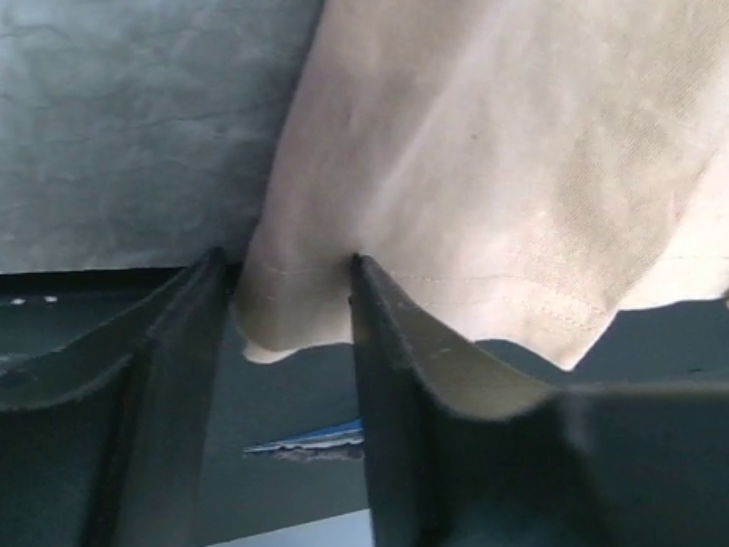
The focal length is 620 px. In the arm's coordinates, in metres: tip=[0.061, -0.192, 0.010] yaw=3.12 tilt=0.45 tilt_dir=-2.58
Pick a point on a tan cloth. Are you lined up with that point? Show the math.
Tan cloth: pixel (557, 108)
Going straight down, the gripper lands at: (285, 264)
Offset right in the image ≈ 0.068 m
Offset up in the image ≈ 0.031 m
Image right, in the arm's axes = (cos(yaw), sin(yaw)) = (cos(3.12), sin(3.12)) = (-1.000, 0.022)
Image up, in the arm's axes = (-sin(yaw), cos(yaw)) = (-0.022, -1.000)
Move = offset right · image right + offset up · image up = 0.068 · (-1.000, 0.022) + 0.031 · (-0.022, -1.000) = (-0.069, -0.030) m
Goal = tip + move = (0.061, -0.192) + (-0.069, -0.030) = (-0.008, -0.222) m
Length of the move = √((-0.069)² + (-0.030)²) = 0.075 m
Lined up (within 0.02 m)? 0.075 ≥ 0.02, so no
